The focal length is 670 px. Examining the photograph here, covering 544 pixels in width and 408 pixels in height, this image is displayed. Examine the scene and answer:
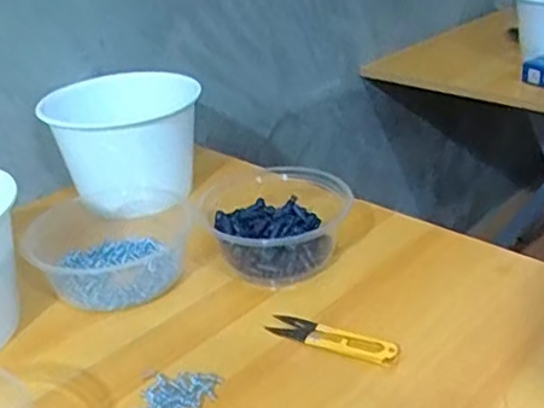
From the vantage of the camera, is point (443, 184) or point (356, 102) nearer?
point (356, 102)

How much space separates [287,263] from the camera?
0.544 metres

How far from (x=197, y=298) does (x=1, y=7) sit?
13.24 inches

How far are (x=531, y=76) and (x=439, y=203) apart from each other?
45.3 centimetres

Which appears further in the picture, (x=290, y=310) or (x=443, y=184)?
(x=443, y=184)

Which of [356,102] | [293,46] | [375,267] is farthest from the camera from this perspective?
[356,102]

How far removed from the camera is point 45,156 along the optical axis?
711 mm

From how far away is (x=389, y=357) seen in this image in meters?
0.461

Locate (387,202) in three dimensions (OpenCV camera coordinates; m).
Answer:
(0.203, -0.003, 1.175)

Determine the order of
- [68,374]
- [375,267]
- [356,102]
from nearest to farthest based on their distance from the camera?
1. [68,374]
2. [375,267]
3. [356,102]

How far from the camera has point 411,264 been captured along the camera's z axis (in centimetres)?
55.1

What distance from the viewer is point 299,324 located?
1.671 feet

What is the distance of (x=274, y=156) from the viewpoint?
941mm

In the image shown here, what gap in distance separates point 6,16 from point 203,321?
0.355 m

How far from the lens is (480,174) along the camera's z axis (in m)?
1.304

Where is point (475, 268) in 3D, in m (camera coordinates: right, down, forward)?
(0.166, 0.052, 0.542)

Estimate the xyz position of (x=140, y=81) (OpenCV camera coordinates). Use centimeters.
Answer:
(-12.8, -11.9, 66.2)

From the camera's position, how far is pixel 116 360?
492 mm

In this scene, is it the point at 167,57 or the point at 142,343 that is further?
the point at 167,57

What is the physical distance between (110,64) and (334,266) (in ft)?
1.146

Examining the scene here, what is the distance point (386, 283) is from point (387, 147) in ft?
1.981

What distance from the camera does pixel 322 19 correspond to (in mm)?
915

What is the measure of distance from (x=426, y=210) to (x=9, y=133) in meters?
0.782
